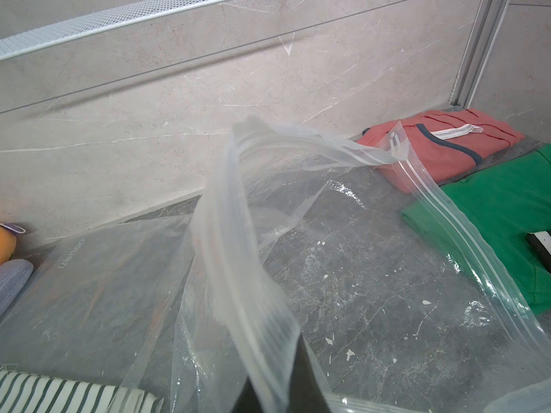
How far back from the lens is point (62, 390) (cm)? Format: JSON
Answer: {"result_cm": 29.0}
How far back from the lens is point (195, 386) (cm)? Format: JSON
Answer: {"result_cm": 26.7}
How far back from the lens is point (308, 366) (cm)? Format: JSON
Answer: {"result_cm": 6.8}
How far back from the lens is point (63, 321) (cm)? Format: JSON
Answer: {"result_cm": 35.2}
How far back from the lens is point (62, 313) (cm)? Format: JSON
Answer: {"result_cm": 36.2}
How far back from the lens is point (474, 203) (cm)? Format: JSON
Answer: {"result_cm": 35.0}
